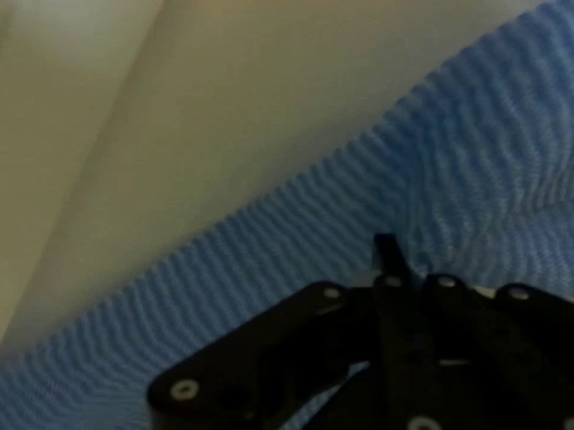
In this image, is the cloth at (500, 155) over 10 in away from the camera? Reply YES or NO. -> NO.
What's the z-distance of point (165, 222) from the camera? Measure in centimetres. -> Looks like 19.2 cm.
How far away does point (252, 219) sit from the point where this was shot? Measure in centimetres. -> The camera is 18.4 cm from point (252, 219).
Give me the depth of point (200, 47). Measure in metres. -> It's 0.168 m away.
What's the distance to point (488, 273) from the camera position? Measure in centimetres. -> Close to 16.3 cm.
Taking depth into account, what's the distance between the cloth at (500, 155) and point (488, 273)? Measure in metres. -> Best guess: 0.048 m.
